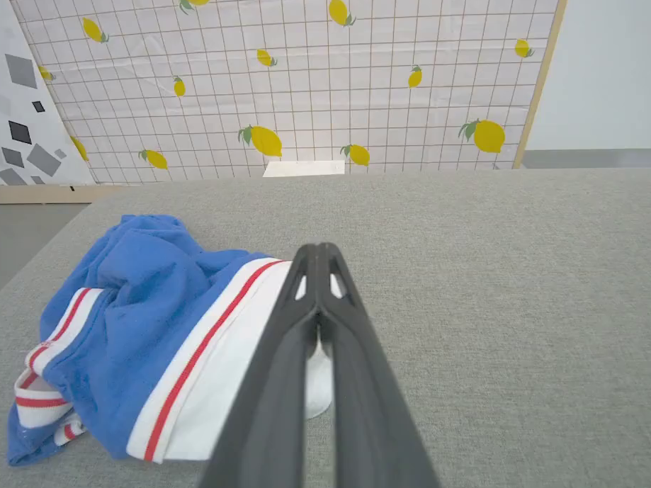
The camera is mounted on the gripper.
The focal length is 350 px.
[request] Find the depth of pixel <470, 52>. No need to be exact.
[reply] 78 cm, roughly.
[request] How far off is pixel <42, 359> from whoever took this picture? No need to be exact.
[reply] It's roughly 19 cm from the lens.
[request] Need depth of pixel <448, 5> from the camera. No need to be exact.
[reply] Close to 73 cm.
[request] Which of pixel <584, 218> and pixel <65, 316> is at the greater distance from the camera?
[reply] Pixel <584, 218> is farther.
[request] Need depth of pixel <185, 299> from the camera. No need to be exact.
[reply] The depth is 21 cm.
